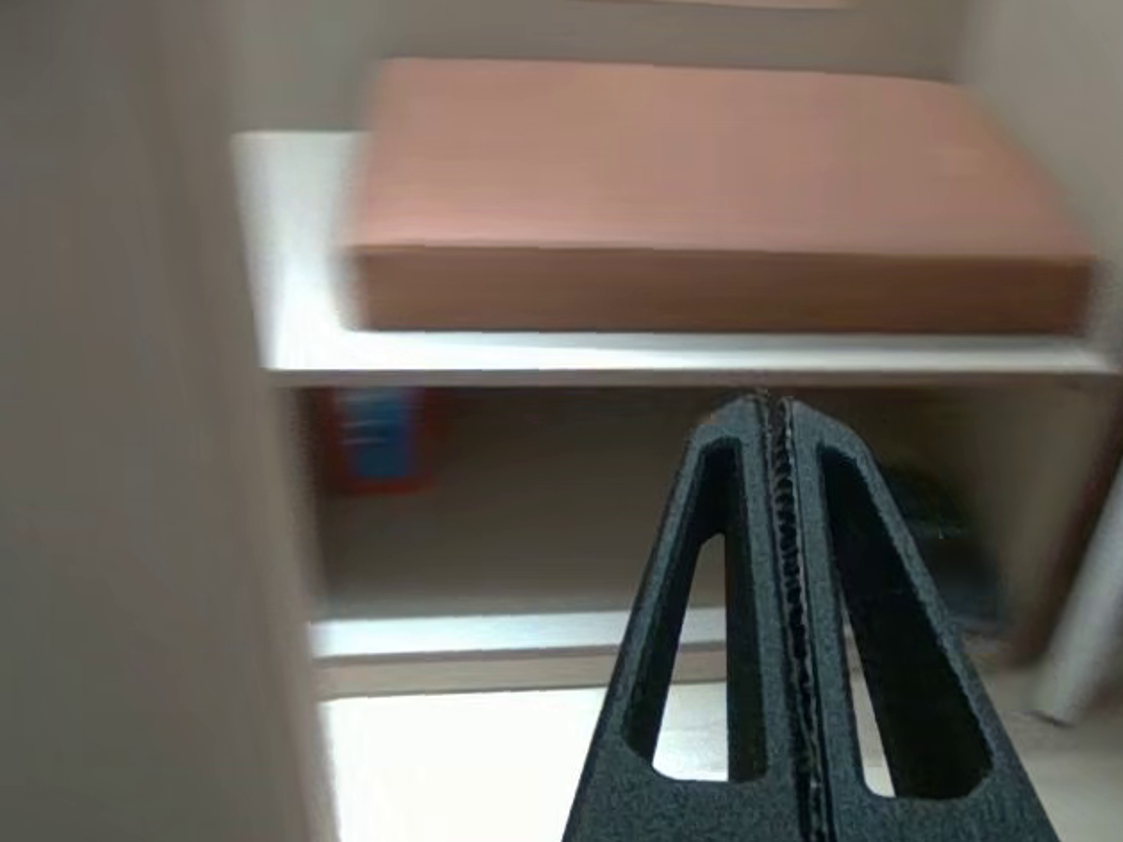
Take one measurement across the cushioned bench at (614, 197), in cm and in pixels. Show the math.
Real size ~ 68.5 cm
Opposite edges: (349, 194), (1063, 203)
Size in pixels = sqrt((1063 - 349)**2 + (203 - 194)**2) = 714 px
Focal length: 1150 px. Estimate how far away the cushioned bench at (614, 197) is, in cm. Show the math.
Depth = focal length * real size / size in pixels = 1150 * 68.5 / 714 = 110.3 cm
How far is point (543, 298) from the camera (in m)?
1.000
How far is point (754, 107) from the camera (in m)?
1.228
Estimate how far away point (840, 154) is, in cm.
115.9
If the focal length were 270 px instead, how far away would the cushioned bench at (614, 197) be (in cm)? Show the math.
Depth = focal length * real size / size in pixels = 270 * 68.5 / 714 = 25.9 cm
